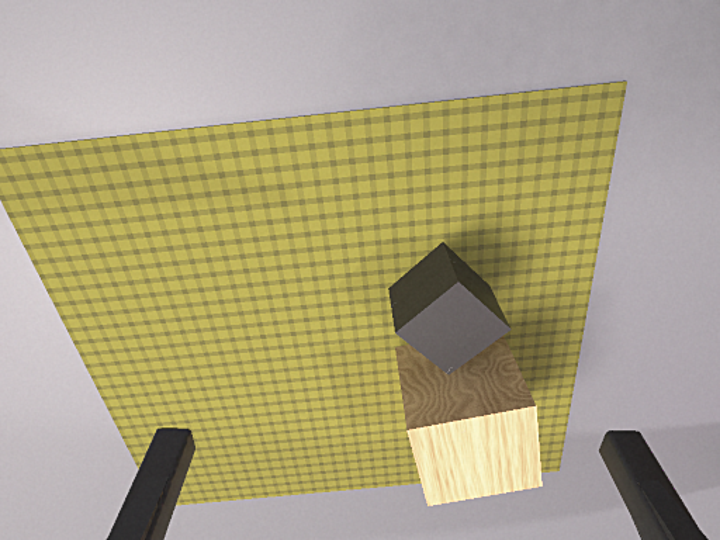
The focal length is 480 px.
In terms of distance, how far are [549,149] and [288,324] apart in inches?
6.16

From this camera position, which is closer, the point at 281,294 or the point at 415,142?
the point at 415,142

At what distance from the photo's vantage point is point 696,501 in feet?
1.175

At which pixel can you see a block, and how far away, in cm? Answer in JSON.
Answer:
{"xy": [446, 310], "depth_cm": 21.4}

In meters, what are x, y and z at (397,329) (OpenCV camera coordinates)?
(0.017, 0.027, 0.220)

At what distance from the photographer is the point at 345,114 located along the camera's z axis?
207 millimetres

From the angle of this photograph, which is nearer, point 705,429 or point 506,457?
point 506,457

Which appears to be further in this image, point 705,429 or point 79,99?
point 705,429

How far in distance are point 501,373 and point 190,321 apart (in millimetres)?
164

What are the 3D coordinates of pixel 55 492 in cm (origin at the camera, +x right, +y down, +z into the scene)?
(-20.9, 15.3, 33.1)

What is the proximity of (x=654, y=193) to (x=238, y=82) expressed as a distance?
0.653 feet

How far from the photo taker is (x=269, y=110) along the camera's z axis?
20.6 centimetres

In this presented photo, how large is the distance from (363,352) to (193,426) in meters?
0.121

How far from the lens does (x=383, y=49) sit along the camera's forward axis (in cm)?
19.5

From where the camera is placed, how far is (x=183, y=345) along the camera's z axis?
0.267m

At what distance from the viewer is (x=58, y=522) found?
13.68 inches

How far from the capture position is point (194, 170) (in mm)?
217

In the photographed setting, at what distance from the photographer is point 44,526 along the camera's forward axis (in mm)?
350
